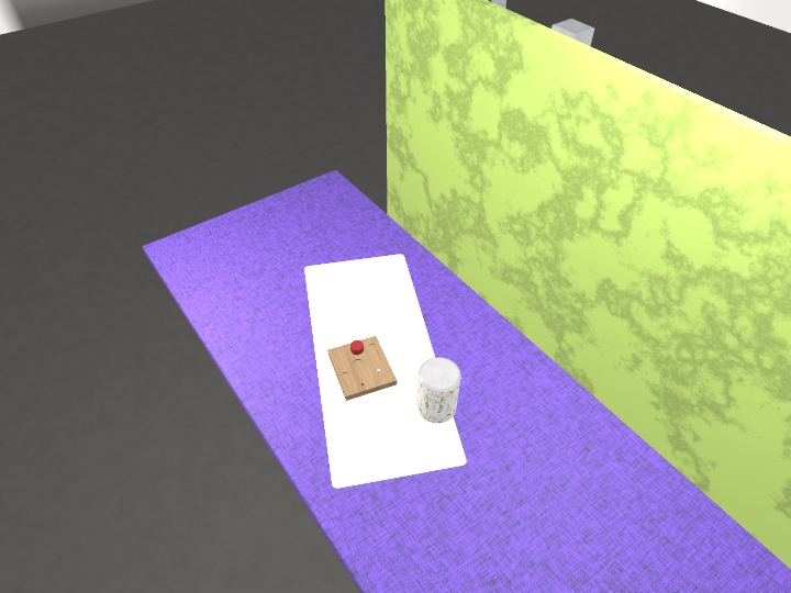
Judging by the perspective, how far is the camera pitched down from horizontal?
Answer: roughly 47°
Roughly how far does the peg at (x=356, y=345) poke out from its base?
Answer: roughly 0.014 metres
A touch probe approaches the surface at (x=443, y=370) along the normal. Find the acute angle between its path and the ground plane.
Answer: roughly 90°
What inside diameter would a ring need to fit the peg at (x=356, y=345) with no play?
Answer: roughly 0.026 metres
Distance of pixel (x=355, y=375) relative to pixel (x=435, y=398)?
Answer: roughly 0.192 metres
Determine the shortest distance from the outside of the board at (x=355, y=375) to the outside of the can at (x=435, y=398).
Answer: roughly 0.053 metres
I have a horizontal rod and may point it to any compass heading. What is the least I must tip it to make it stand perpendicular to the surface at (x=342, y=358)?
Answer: roughly 90°
